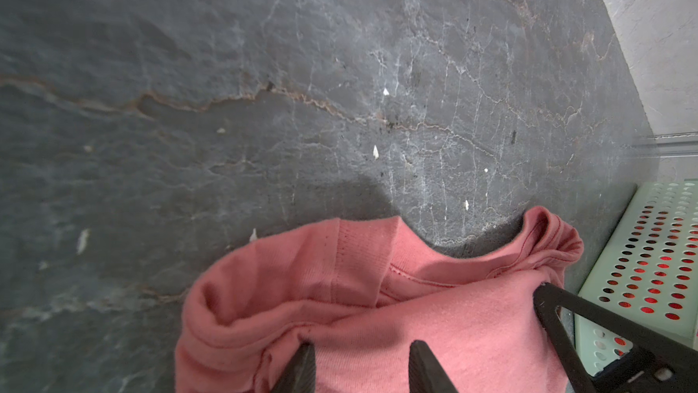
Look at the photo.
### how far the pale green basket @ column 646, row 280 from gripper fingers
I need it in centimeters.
That's about 34.2 cm.

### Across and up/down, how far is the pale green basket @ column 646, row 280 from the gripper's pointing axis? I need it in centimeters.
It's 29.4 cm right and 9.4 cm down.

